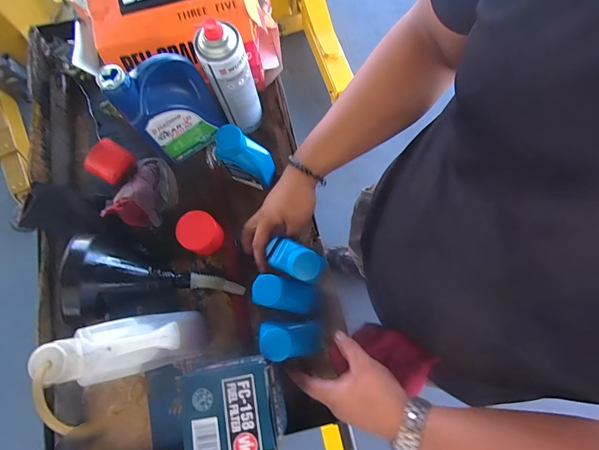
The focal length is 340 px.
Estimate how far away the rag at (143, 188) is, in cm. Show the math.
Endpoints: (169, 165), (126, 224)
Real size ≈ 12.2 cm
Size in pixels = √((169 - 126)² + (224 - 165)²) = 73 px
Depth = focal length × real size / size in pixels = 340 × 12.2 / 73 = 56.8 cm
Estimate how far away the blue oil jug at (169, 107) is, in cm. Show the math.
Endpoints: (109, 64), (190, 156)
Real size ≈ 19.1 cm
Size in pixels = √((190 - 109)² + (156 - 64)²) = 123 px
Depth = focal length × real size / size in pixels = 340 × 19.1 / 123 = 52.8 cm
